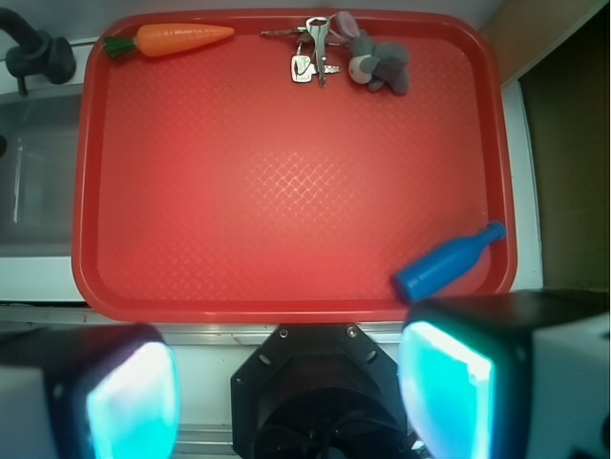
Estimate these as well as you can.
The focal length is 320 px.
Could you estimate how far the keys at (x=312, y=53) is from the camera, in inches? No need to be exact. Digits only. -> 13
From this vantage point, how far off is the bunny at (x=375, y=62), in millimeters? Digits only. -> 299
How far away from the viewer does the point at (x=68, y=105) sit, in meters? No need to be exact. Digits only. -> 0.33
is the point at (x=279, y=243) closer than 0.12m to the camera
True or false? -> False.
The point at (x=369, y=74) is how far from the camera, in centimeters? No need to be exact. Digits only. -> 31
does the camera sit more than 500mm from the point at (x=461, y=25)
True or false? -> False.
